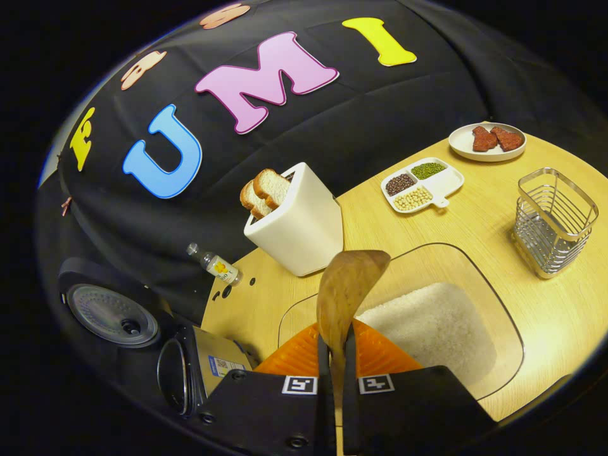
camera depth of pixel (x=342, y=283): 4 in.
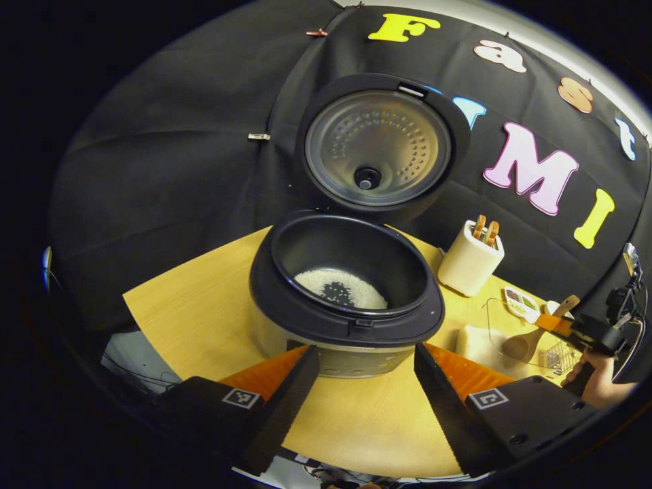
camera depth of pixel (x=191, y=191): 26 in.
